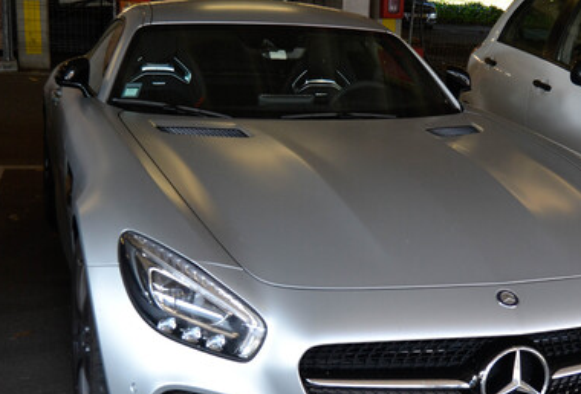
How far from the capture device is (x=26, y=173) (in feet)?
21.8

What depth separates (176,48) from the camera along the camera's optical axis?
3.99m

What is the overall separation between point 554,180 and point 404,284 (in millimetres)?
1020

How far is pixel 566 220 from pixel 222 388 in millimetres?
1222

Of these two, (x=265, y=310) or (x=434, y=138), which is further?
(x=434, y=138)

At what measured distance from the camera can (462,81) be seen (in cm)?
443

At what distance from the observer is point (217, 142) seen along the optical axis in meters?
3.32

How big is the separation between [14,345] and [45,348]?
126 millimetres

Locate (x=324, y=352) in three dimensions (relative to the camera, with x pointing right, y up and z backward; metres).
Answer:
(0.08, -0.37, -2.27)

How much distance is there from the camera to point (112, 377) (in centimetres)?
237

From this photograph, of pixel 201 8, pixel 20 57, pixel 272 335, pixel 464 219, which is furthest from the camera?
pixel 20 57

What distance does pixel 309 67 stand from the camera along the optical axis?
4.02 metres

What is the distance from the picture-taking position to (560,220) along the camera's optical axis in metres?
2.83

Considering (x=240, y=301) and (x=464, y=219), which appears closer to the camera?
(x=240, y=301)

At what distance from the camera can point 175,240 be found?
98.3 inches

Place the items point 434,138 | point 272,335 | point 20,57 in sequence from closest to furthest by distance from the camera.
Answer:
point 272,335
point 434,138
point 20,57

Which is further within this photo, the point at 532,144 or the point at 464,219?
the point at 532,144

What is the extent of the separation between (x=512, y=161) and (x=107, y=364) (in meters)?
1.67

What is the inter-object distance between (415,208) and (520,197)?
0.38m

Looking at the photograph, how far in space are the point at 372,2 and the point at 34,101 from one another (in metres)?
4.73

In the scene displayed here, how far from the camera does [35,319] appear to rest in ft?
13.0

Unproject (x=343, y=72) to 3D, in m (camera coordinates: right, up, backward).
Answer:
(0.23, 0.53, -4.08)

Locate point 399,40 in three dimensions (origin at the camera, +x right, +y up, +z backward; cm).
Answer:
(51, 72, -438)
